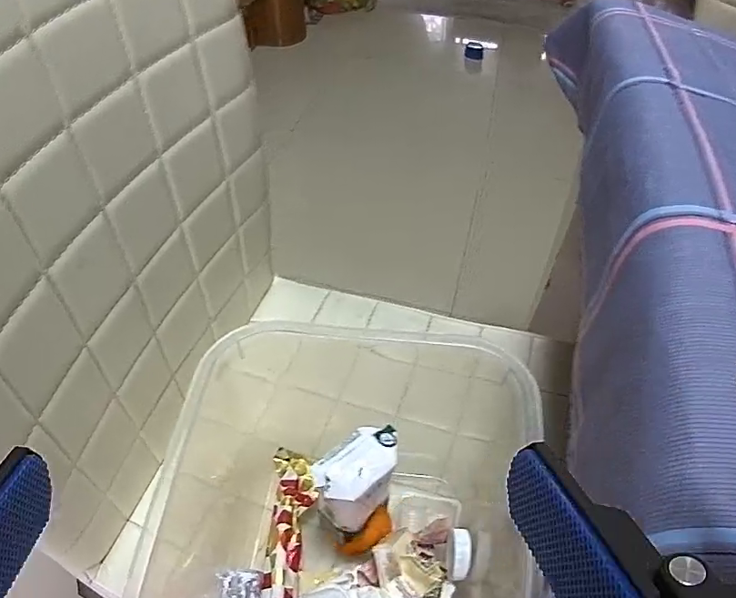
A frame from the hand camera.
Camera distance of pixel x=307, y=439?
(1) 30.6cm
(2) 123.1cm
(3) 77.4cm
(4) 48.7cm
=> (4) 48.7cm
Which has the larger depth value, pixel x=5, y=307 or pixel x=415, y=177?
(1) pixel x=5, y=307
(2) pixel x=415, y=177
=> (2) pixel x=415, y=177
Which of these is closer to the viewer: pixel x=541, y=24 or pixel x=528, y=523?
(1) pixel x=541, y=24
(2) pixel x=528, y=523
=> (2) pixel x=528, y=523
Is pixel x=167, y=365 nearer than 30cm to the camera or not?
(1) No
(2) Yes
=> (1) No
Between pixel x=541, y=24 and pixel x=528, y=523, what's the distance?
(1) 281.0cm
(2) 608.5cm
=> (1) 281.0cm
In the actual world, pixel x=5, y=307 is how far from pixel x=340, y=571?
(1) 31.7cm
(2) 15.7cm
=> (1) 31.7cm
